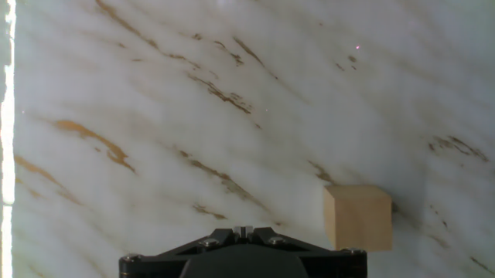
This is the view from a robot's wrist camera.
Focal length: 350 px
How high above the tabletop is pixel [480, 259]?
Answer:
About 0.0 centimeters.
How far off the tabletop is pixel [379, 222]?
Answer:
About 5.7 centimeters.
